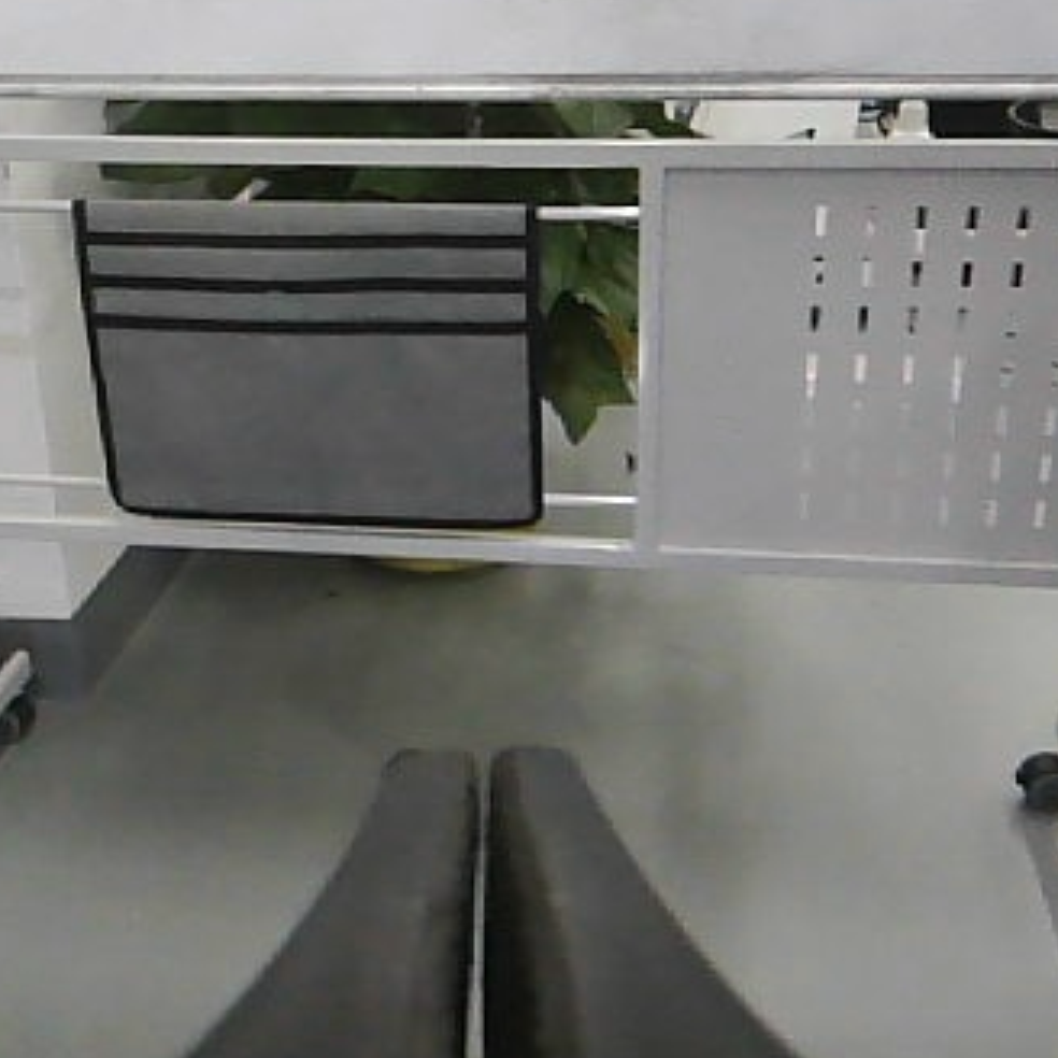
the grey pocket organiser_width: 0.39 meters
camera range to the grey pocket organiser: 1.38 meters
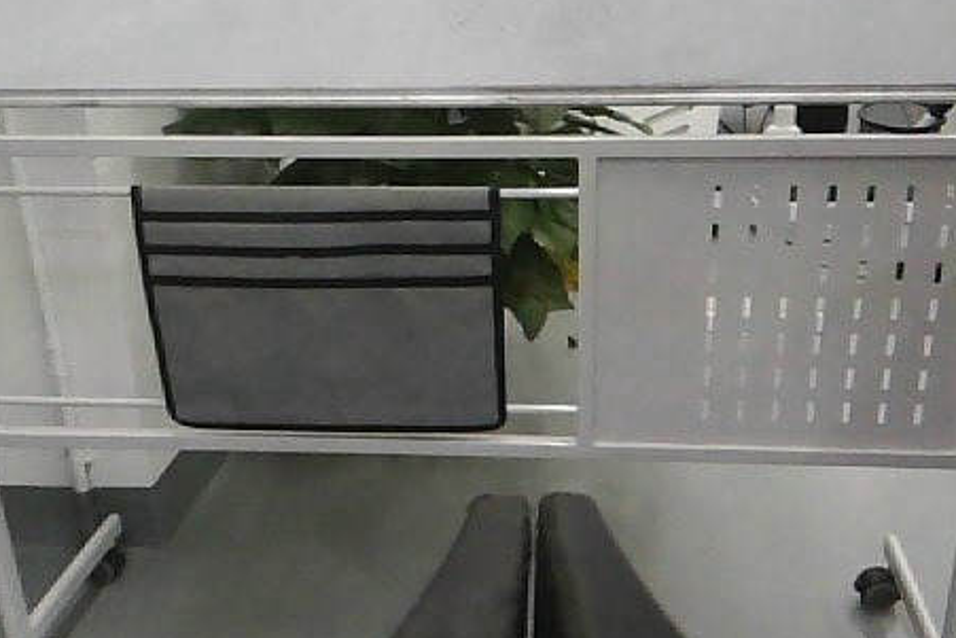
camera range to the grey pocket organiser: 1.17 meters
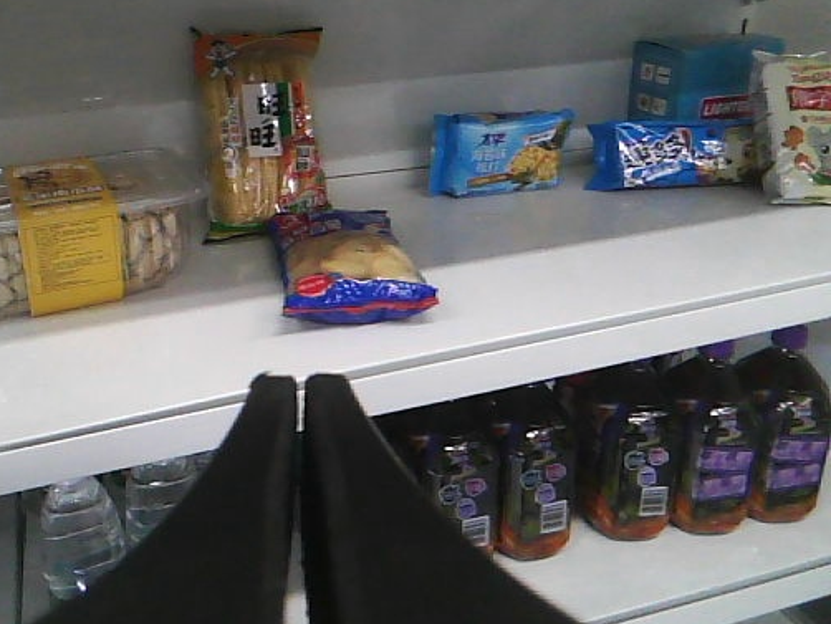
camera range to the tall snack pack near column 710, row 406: 0.82 meters
